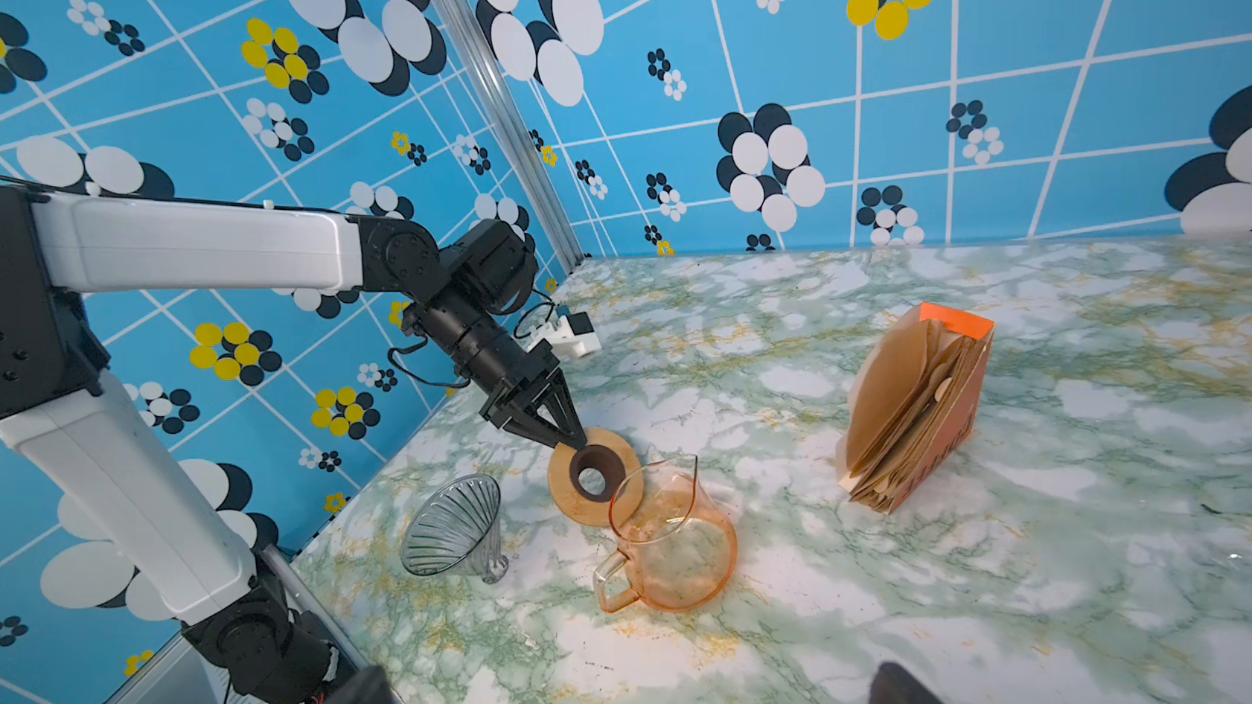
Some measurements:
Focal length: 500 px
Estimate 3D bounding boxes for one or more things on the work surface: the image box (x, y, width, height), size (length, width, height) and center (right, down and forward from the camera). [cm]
orange glass mug: [594, 455, 144, 158], [13.4, 12.6, 8.0], [2.3, 14.0, 44.2] cm

